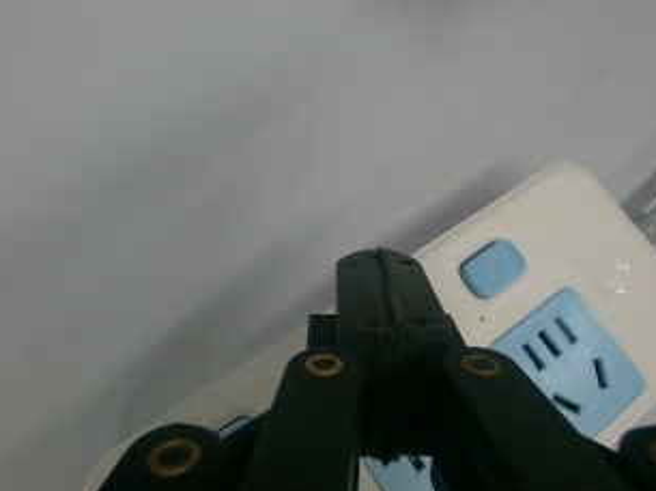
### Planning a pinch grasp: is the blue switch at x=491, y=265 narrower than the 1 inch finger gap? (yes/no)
yes

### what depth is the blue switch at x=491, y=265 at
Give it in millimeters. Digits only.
130

